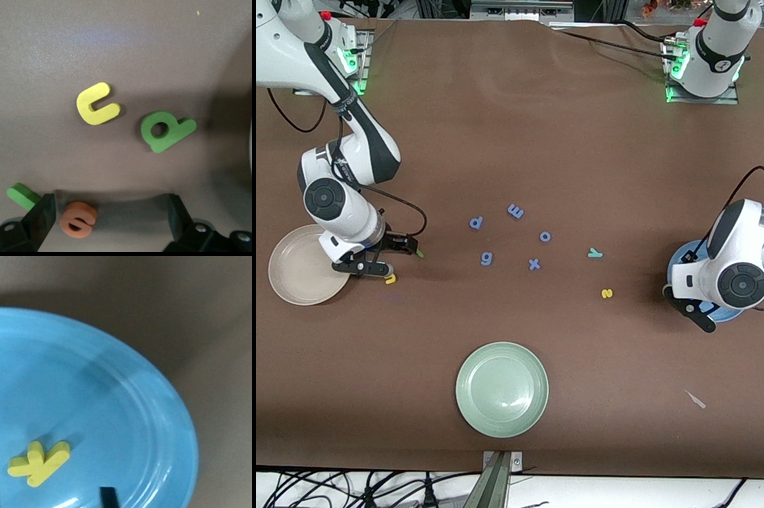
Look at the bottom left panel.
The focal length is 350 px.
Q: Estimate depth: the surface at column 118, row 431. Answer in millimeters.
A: 197 millimeters
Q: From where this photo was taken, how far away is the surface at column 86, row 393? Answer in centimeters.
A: 18.2 centimeters
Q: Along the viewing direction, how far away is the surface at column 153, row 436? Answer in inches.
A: 7.8 inches
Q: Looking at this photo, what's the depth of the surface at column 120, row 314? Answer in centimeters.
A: 17.1 centimeters
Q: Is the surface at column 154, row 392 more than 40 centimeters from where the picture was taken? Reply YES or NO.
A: NO
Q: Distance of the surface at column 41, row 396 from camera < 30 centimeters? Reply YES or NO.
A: YES
